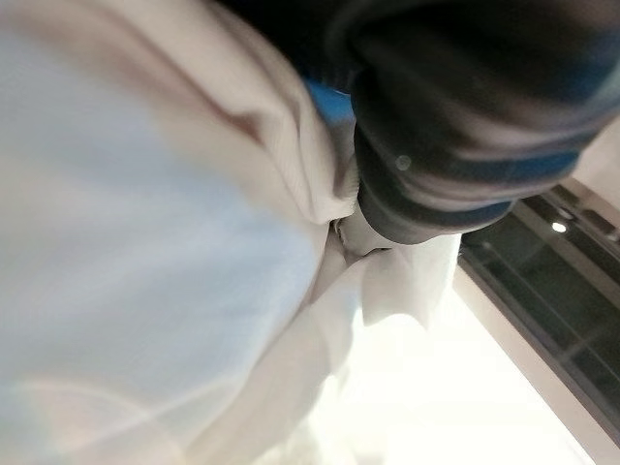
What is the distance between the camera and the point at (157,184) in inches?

The depth of the point at (157,184) is 2.7 in.

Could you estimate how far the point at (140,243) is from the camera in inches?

The picture puts the point at (140,243) at a depth of 2.7 in.

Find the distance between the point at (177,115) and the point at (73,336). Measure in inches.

The vector from the point at (177,115) to the point at (73,336) has a length of 2.1 in.

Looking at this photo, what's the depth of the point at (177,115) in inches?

The estimated depth of the point at (177,115) from the camera is 2.6 in.

